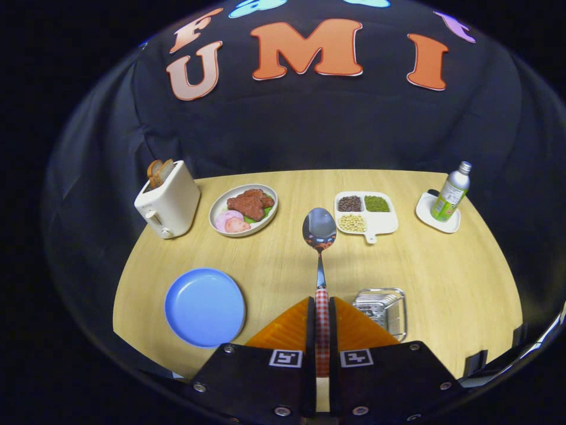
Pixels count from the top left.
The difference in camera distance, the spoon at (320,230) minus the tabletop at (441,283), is -0.080 m.
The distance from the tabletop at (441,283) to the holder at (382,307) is 0.154 m.
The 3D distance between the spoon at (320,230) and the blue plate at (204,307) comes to 0.326 m.
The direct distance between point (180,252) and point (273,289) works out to 0.299 m.
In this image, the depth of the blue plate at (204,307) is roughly 0.334 m.
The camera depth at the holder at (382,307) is 0.267 m.
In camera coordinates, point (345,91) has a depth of 0.468 m.
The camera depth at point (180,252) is 0.477 m.
